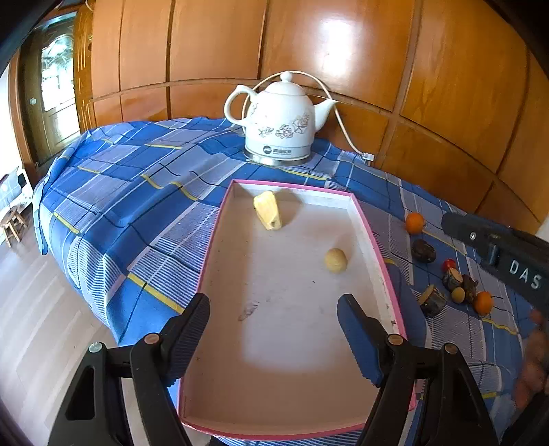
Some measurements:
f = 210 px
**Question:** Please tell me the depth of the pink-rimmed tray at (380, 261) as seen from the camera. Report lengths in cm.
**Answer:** approx. 21.7 cm

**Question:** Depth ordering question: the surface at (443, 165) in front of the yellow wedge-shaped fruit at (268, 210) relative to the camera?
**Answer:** no

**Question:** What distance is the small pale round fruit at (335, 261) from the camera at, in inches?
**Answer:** approx. 8.6 in

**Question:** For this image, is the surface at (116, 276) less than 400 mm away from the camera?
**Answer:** yes

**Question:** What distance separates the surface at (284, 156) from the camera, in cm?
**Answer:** approx. 40.0 cm

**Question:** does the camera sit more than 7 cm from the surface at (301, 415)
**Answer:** yes

